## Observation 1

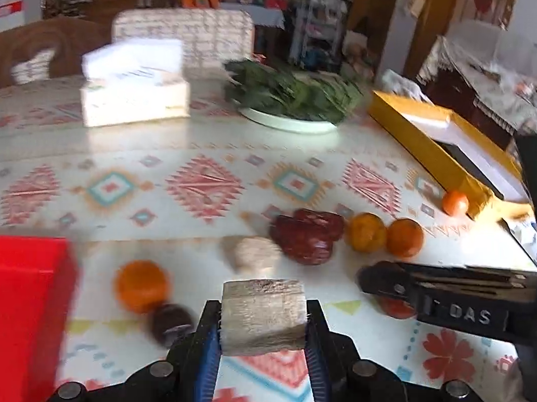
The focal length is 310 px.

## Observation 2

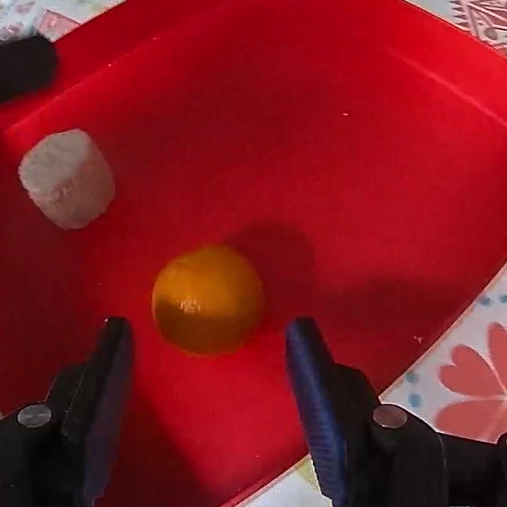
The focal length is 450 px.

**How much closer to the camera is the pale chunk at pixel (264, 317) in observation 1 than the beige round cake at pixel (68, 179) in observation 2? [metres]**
0.067 meters.

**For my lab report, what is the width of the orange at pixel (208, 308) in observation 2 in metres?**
0.035 meters.

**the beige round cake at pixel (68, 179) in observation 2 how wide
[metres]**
0.035 meters.

